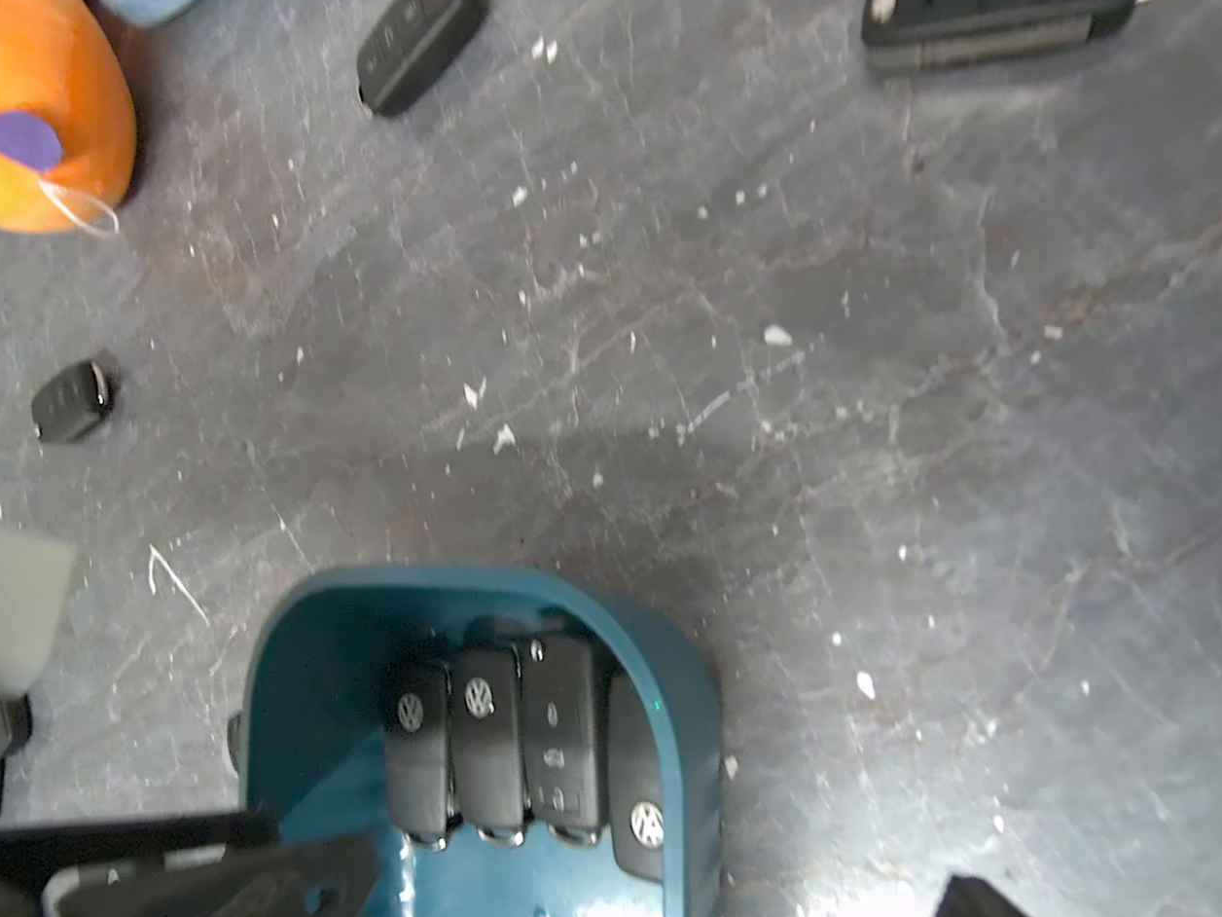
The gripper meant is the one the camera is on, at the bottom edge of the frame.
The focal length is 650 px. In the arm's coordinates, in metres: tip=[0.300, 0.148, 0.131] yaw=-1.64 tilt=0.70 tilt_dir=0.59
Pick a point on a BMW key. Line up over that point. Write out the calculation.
BMW key: at (960, 4)
Spot straight below the gripper: (815, 733)
Gap right in the picture ~ 0.045 m
Gap up in the picture ~ 0.186 m
Picture right, in the arm's axes = (cos(yaw), sin(yaw)) = (cos(-1.64), sin(-1.64)) = (-0.069, -0.998)
Picture up, in the arm's axes = (-sin(yaw), cos(yaw)) = (0.998, -0.069)
Move = gap right * picture right + gap up * picture up = 0.045 * (-0.069, -0.998) + 0.186 * (0.998, -0.069) = (0.183, -0.058) m
Target = tip + move = (0.300, 0.148) + (0.183, -0.058) = (0.483, 0.090) m
Length of the move = sqrt(0.183**2 + (-0.058)**2) = 0.192 m
Lined up before the move (within 0.02 m)? 0.192 >= 0.02, so no
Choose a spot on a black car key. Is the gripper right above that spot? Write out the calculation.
Black car key: at (428, 24)
Spot straight below the gripper: (815, 733)
Gap right in the picture ~ -0.143 m
Gap up in the picture ~ 0.249 m
Picture right, in the arm's axes = (cos(yaw), sin(yaw)) = (cos(-1.64), sin(-1.64)) = (-0.069, -0.998)
Picture up, in the arm's axes = (-sin(yaw), cos(yaw)) = (0.998, -0.069)
Move = gap right * picture right + gap up * picture up = -0.143 * (-0.069, -0.998) + 0.249 * (0.998, -0.069) = (0.258, 0.126) m
Target = tip + move = (0.300, 0.148) + (0.258, 0.126) = (0.558, 0.274) m
Length of the move = sqrt(0.258**2 + 0.126**2) = 0.287 m
Lined up (within 0.02 m)? 0.287 >= 0.02, so no
